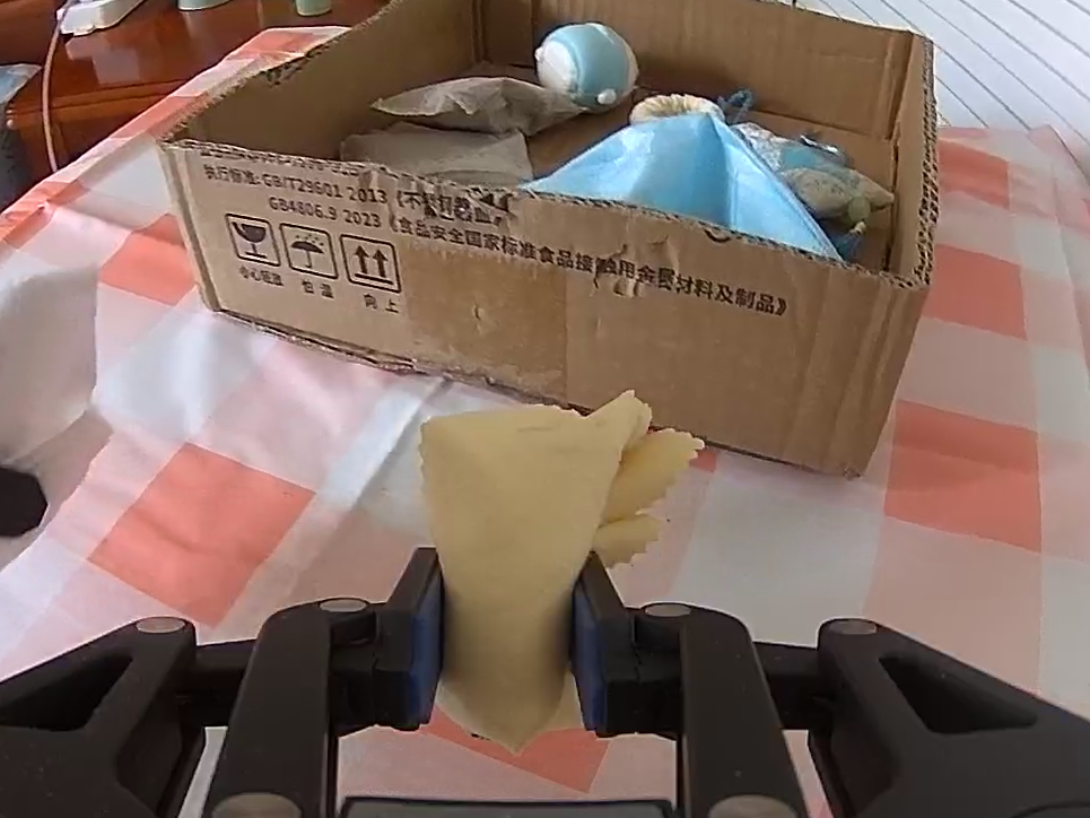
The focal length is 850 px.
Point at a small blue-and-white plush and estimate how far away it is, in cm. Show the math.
Location: (589, 63)
Edge pixels: (544, 38), (633, 88)
Size in the image = √((633 - 544)² + (88 - 38)²) = 102 px
Physical size ≈ 4.9 cm
Distance from the camera = focal length · physical size / size in the image = 850 · 4.9 / 102 = 40.8 cm
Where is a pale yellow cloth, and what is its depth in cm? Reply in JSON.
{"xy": [525, 492], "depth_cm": 14.3}
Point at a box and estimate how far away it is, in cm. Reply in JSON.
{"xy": [751, 344], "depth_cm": 22.3}
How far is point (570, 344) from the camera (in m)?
0.250
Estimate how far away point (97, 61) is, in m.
0.687
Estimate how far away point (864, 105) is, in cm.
39.4
